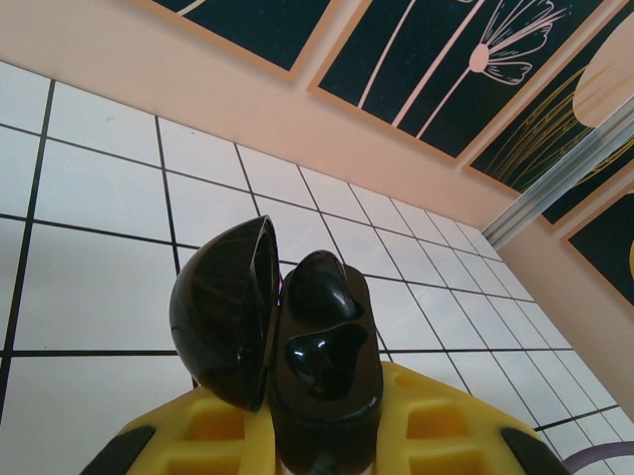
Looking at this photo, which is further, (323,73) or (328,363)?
(323,73)

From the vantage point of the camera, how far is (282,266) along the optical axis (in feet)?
1.283

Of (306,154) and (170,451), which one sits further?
(306,154)

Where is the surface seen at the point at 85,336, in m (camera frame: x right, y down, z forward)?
(-0.138, 0.059, 0.234)

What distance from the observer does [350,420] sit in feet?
0.201

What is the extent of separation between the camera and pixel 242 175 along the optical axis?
0.463 metres

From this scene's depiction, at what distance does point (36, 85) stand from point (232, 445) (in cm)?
43.0

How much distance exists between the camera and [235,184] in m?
0.442

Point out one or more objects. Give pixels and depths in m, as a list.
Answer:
- black charging case [321,350]: 0.075 m

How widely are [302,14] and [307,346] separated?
436 mm

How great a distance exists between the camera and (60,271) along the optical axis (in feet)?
0.829

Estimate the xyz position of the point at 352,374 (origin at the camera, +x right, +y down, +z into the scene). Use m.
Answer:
(0.006, 0.024, 0.070)

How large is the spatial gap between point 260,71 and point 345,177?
0.738ft

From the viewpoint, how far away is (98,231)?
29.1 centimetres

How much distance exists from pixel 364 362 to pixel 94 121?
40.0cm

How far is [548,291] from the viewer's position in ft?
2.617

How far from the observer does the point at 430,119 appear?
595 millimetres

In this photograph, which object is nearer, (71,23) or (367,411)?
(367,411)
